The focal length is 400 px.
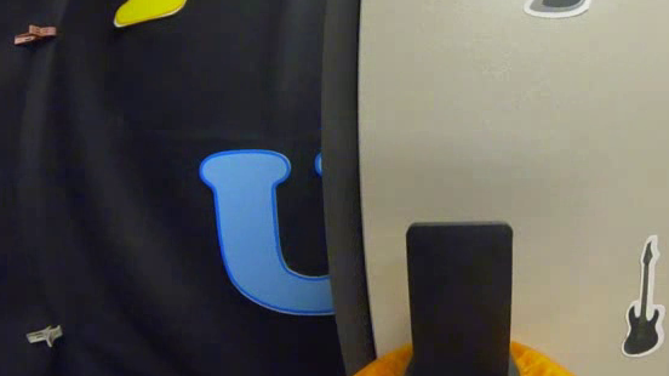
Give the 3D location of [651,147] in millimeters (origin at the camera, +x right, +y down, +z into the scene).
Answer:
(116, -17, 113)

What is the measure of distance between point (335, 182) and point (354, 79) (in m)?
0.045

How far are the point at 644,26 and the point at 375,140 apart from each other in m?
0.121

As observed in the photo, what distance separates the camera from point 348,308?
156 mm

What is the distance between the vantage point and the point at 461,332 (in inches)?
4.15

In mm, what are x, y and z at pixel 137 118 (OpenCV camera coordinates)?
(-397, -143, 698)

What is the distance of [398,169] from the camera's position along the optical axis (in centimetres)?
14.2

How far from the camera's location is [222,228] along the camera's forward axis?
0.663 metres

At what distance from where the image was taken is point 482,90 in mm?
131

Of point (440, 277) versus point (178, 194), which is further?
point (178, 194)

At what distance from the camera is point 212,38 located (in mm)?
648

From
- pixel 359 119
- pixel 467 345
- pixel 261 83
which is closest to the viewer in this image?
pixel 467 345

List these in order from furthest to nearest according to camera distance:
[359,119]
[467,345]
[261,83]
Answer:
[261,83] → [359,119] → [467,345]

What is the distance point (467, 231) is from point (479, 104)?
5.7 centimetres

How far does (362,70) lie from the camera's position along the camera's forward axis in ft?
0.469

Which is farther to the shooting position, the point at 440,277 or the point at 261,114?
the point at 261,114

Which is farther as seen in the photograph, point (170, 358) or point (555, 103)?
point (170, 358)

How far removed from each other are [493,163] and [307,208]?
0.505 metres

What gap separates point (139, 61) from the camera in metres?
0.690

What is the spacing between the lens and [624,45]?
11.2cm

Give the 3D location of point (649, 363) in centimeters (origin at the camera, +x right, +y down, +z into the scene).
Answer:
(13.1, 9.6, 12.0)

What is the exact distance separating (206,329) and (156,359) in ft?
0.685

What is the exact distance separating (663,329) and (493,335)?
0.310 ft
